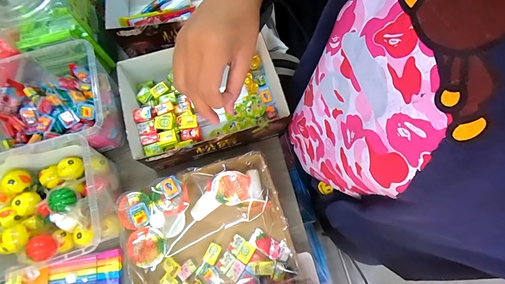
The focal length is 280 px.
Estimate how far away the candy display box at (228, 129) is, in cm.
41.1
